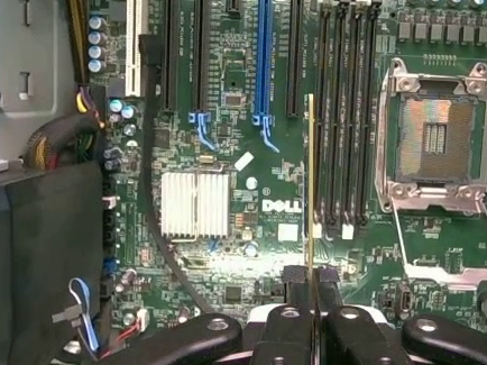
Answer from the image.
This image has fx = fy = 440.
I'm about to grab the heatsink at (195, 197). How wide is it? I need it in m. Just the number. 0.044
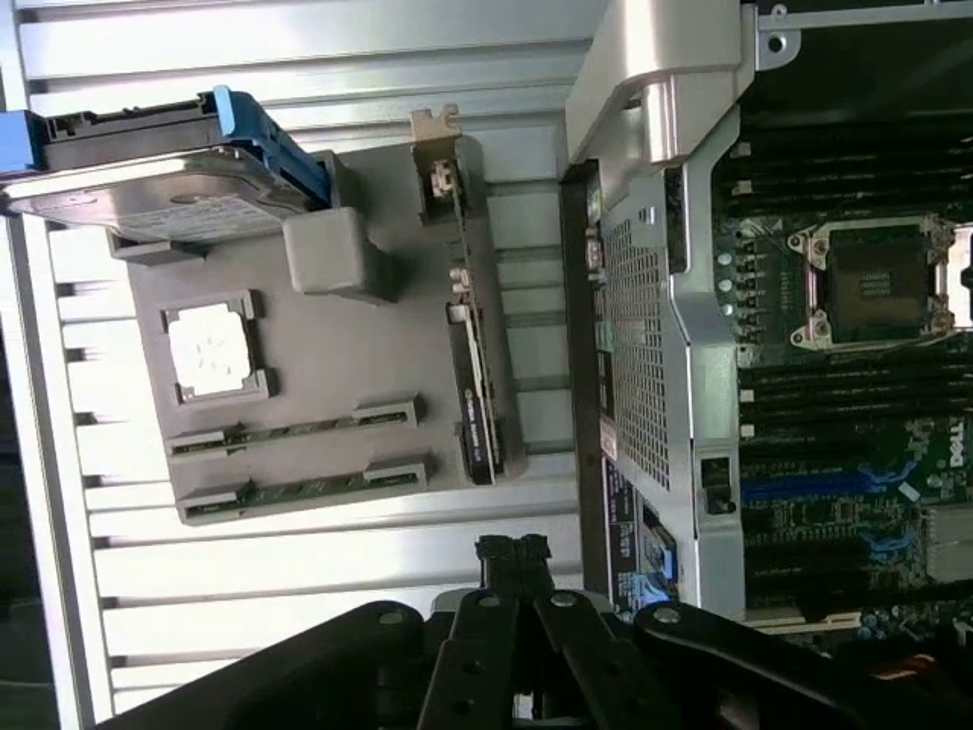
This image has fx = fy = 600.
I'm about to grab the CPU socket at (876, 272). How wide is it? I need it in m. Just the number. 0.082
